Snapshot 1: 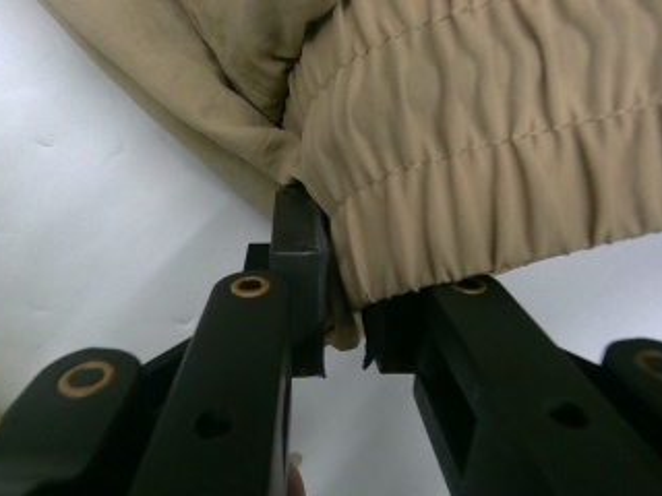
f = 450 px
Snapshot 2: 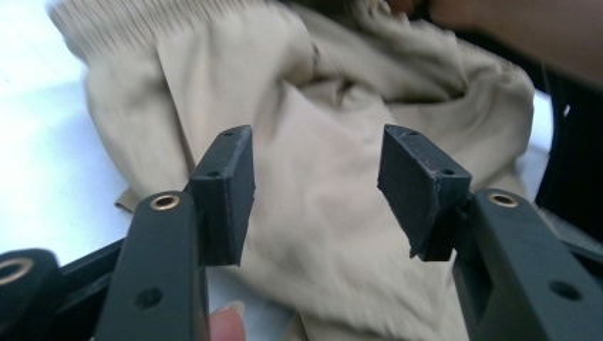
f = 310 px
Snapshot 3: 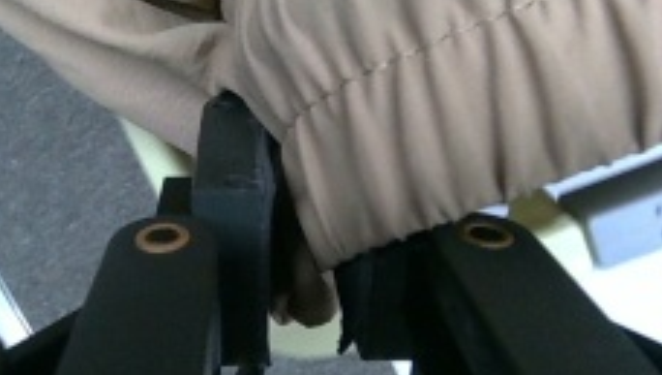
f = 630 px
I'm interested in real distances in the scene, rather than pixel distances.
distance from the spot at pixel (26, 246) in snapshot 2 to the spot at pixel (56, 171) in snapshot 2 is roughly 49 millimetres
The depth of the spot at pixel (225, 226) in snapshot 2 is 79 millimetres.
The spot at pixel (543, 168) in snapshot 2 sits 295 millimetres from the camera.
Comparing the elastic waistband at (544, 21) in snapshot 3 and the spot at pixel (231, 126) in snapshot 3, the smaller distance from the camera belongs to the elastic waistband at (544, 21) in snapshot 3.
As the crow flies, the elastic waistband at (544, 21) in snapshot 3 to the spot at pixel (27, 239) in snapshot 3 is 948 millimetres.
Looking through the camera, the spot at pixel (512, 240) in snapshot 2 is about 61 millimetres away.
